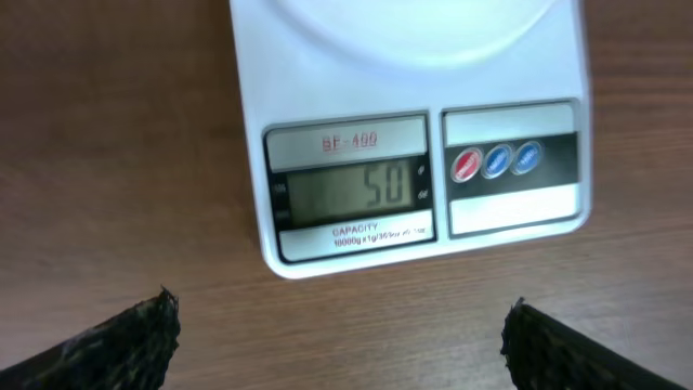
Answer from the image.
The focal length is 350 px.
- the spot at (297, 142) camera depth: 139 mm
- sensor-to-spot at (201, 283) distance: 152 mm
- the spot at (488, 134) z distance from camera: 152 mm
- the spot at (570, 203) distance from lens: 162 mm
- the spot at (172, 186) depth: 151 mm
- the spot at (240, 159) observed depth: 156 mm
- the spot at (240, 159) to the spot at (488, 134) dist: 109 mm
- viewer distance to the spot at (27, 276): 142 mm
